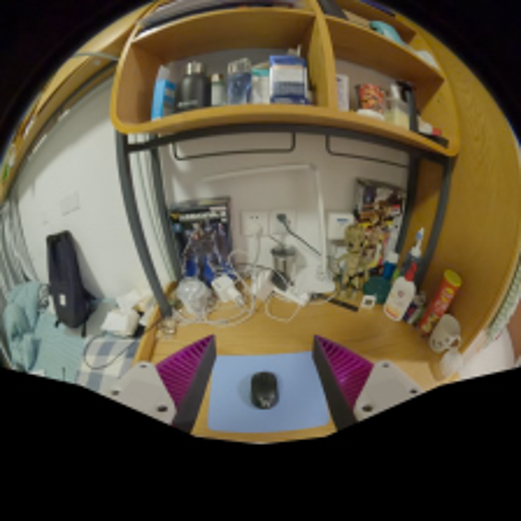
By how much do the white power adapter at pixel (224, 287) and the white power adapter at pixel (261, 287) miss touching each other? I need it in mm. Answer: 36 mm.
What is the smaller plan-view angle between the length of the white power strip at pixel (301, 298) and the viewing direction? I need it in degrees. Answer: 51 deg.
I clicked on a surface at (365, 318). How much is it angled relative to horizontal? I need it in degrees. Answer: 0 deg.
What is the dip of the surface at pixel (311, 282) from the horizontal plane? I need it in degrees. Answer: 2 deg.
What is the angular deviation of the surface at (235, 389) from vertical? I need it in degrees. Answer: 89 deg.
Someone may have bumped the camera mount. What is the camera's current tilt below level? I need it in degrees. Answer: 34 deg.
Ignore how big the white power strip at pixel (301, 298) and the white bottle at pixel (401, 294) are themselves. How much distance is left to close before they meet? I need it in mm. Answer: 253 mm.
